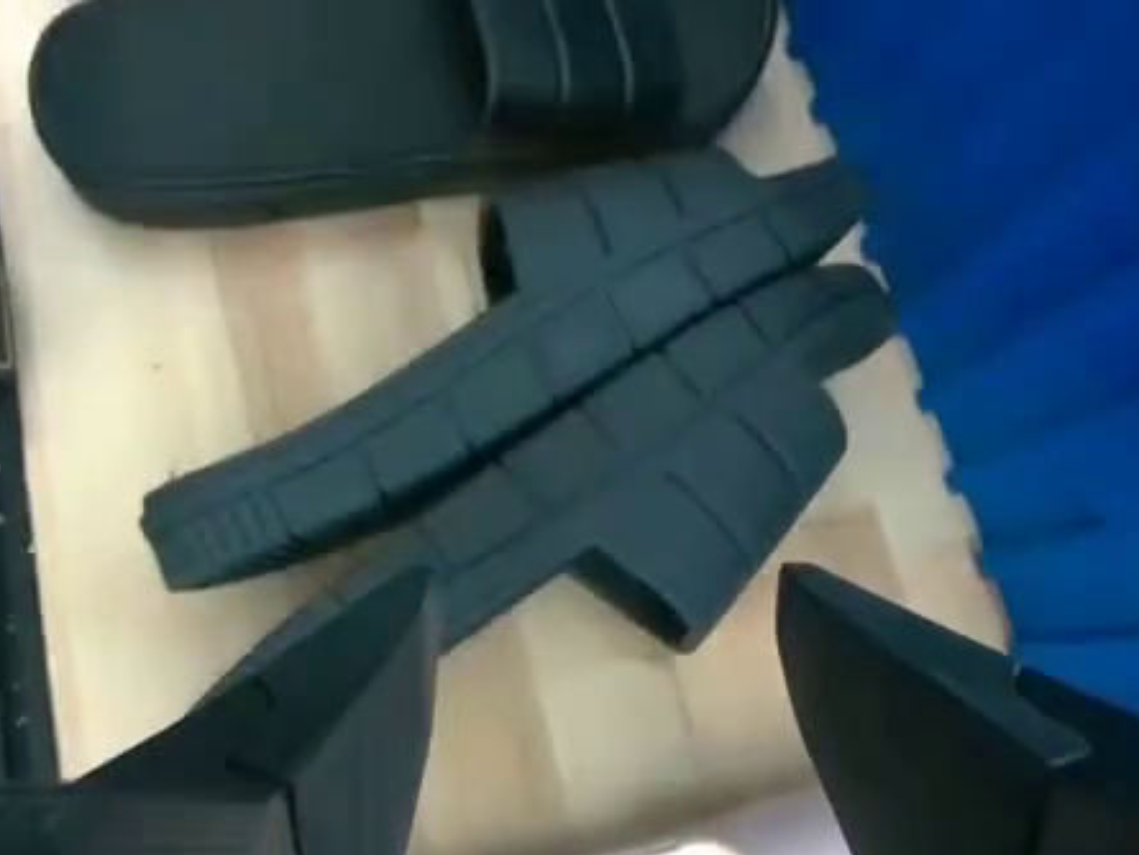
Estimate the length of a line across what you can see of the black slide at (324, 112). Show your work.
Actual size ~ 23.5 cm
Opposite edges: (34, 112), (733, 112)
Apparent size = 733 - 34 = 699 px
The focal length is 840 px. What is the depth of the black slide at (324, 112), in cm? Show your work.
Depth = focal length * actual size / apparent size = 840 * 23.5 / 699 = 28.2 cm
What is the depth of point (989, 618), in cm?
29.5
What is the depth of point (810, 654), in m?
0.097
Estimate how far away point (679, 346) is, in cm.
23.0
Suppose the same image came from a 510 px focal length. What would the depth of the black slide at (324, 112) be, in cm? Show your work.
Depth = focal length * actual size / apparent size = 510 * 23.5 / 699 = 17.1 cm
